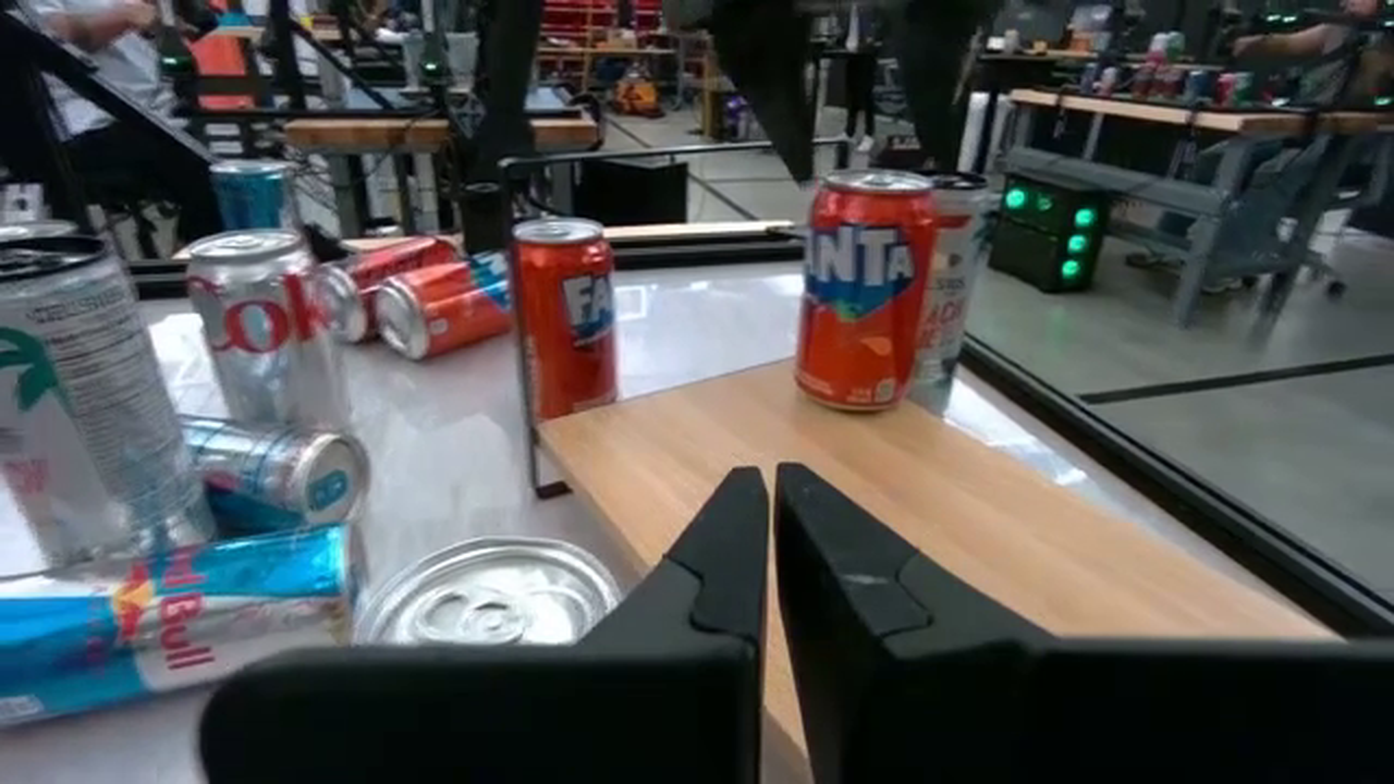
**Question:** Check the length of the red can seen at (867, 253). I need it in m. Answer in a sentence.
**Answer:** The physical length of the red can seen at (867, 253) comes to roughly 0.123 meters.

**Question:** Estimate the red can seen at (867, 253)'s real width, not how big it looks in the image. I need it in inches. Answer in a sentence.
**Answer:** Width-wise, the red can seen at (867, 253) comes in at 2.3 inches.

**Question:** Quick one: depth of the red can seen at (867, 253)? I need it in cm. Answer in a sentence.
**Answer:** From the viewpoint of this photo, the red can seen at (867, 253) is 34.9 centimeters away.

